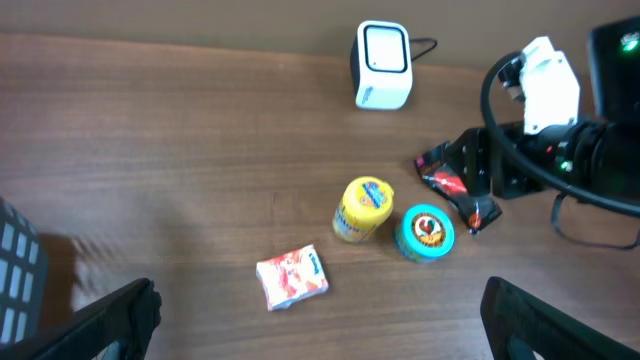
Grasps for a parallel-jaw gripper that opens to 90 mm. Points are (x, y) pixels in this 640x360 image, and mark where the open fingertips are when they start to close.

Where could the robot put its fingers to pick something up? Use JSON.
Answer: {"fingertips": [[336, 190], [390, 226]]}

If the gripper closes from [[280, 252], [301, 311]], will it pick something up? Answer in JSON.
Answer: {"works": true}

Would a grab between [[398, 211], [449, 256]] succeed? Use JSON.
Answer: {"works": true}

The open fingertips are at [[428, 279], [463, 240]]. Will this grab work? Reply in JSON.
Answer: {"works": false, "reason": "slips"}

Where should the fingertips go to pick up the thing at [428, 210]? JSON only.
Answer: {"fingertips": [[399, 211], [442, 263]]}

